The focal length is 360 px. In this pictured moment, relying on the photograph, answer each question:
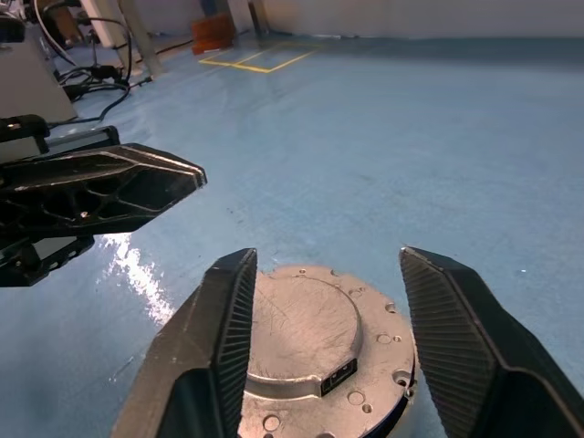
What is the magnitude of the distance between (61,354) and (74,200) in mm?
165

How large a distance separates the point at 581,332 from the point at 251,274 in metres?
0.165

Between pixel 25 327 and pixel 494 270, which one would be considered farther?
pixel 25 327

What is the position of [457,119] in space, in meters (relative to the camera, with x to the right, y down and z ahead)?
(0.165, -0.095, 0.344)

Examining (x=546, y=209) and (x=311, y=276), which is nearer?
(x=311, y=276)

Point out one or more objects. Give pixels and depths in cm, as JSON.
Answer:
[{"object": "lid", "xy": [305, 329], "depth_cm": 13.4}]

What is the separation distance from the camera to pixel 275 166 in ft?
1.181

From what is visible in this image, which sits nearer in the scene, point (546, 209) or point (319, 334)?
point (319, 334)

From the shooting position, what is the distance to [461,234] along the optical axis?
229 mm

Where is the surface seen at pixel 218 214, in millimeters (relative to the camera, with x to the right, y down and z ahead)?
(-60, -3, 317)

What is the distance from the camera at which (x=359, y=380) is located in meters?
0.126

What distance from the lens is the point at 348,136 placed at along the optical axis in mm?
372

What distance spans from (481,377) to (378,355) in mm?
73

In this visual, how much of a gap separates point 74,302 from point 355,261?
212 mm

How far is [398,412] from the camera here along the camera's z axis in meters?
0.122

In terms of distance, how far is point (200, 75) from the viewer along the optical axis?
0.737 m

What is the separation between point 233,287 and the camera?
0.249 ft

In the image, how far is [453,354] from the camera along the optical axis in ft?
0.237
